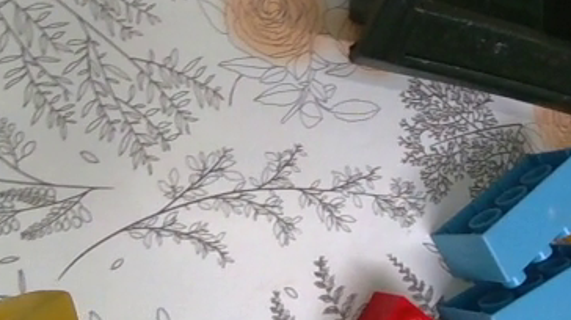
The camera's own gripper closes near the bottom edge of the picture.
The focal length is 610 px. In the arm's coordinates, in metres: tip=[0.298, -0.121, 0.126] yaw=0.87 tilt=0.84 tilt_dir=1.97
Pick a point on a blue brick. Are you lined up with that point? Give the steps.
Blue brick: at (504, 231)
Spot straight below the gripper: (175, 289)
Gap right in the picture ≈ 0.106 m
Gap up in the picture ≈ 0.017 m
Picture right, in the arm's axes = (cos(yaw), sin(yaw)) = (cos(0.87), sin(0.87)) = (0.645, 0.764)
Picture up, in the arm's axes = (-sin(yaw), cos(yaw)) = (-0.764, 0.645)
Move = gap right × picture right + gap up × picture up = 0.106 × (0.645, 0.764) + 0.017 × (-0.764, 0.645) = (0.055, 0.092) m
New position = tip + move = (0.298, -0.121) + (0.055, 0.092) = (0.353, -0.029) m
Length of the move = √(0.055² + 0.092²) = 0.107 m
Lined up (within 0.02 m)? 0.107 ≥ 0.02, so no
